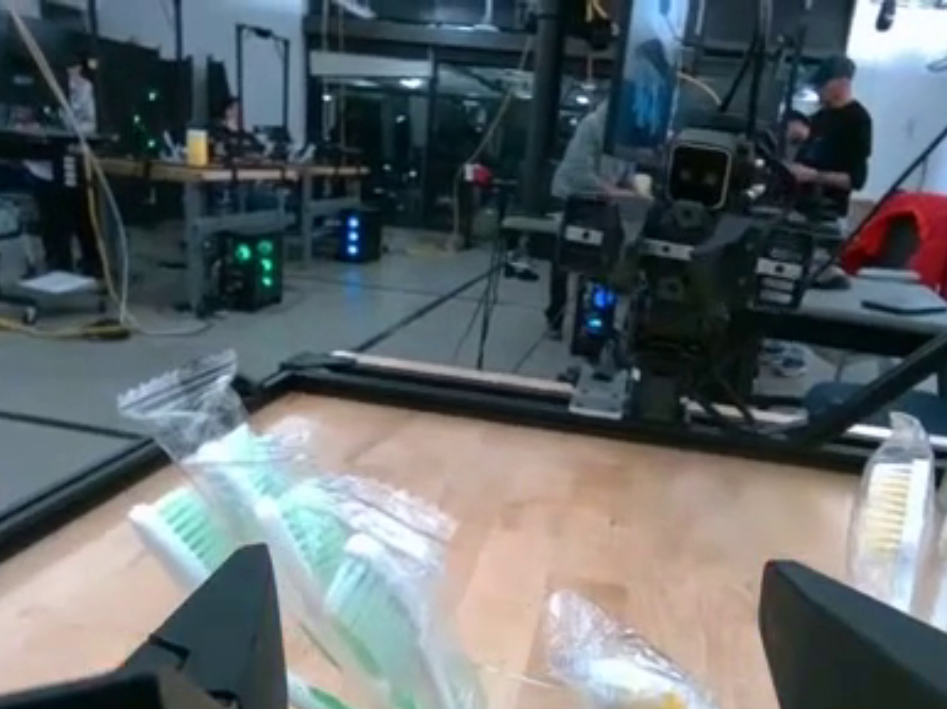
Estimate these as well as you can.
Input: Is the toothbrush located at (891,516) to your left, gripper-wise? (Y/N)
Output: N
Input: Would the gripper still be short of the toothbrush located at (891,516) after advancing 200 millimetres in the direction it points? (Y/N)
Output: N
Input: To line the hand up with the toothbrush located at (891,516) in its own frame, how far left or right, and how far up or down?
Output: right: 95 millimetres and down: 40 millimetres
